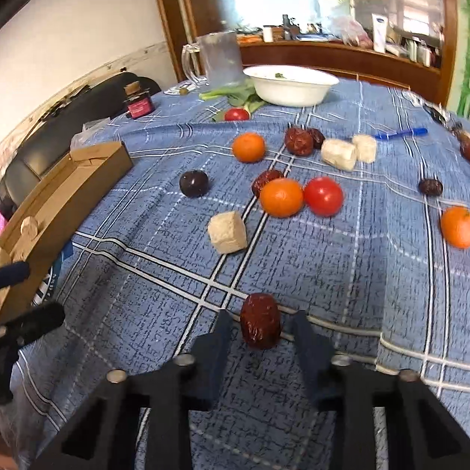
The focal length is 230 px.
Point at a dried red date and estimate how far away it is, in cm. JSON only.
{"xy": [261, 319], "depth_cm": 11.4}
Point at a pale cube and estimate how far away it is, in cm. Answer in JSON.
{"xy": [227, 232], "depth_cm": 14.3}
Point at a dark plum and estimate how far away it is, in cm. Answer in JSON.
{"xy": [193, 183], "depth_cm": 18.9}
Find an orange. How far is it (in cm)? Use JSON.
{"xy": [282, 197], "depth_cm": 16.0}
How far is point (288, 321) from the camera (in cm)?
12.9
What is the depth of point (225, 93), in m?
0.360
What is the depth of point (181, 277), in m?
0.155
